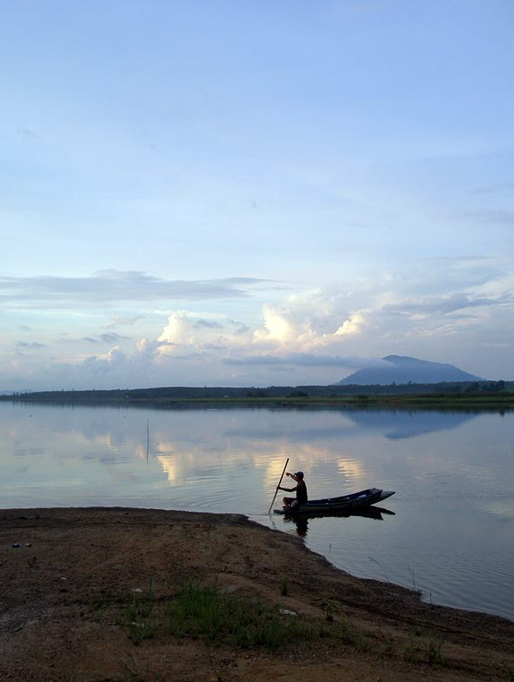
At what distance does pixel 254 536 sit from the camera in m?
12.5

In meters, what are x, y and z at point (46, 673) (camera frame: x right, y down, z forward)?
(-1.85, 2.93, 5.53)

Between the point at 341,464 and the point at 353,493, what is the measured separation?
26.8ft

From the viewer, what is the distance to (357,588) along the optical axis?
9384mm

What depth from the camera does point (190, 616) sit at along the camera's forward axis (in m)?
6.82

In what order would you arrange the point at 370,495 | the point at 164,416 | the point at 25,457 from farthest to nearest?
the point at 164,416 → the point at 25,457 → the point at 370,495

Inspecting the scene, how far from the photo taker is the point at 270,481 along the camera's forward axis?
21202 mm

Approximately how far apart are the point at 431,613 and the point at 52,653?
16.1 ft

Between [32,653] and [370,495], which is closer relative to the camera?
[32,653]

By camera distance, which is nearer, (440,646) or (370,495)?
(440,646)

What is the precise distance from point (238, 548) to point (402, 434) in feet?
98.2

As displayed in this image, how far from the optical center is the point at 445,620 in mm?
7977

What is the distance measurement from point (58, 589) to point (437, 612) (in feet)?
16.6

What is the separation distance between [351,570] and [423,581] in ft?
4.84

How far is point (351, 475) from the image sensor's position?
894 inches

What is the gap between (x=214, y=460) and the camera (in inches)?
1069

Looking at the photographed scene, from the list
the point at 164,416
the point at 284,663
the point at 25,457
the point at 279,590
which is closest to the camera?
the point at 284,663

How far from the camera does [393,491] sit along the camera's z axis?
18.0m

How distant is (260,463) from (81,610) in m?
19.0

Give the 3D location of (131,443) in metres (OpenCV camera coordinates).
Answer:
(-7.02, 5.76, 34.88)

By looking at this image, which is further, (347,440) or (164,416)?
(164,416)

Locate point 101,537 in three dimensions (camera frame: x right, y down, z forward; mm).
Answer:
(-2749, 3478, 11048)

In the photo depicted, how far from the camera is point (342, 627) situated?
270 inches
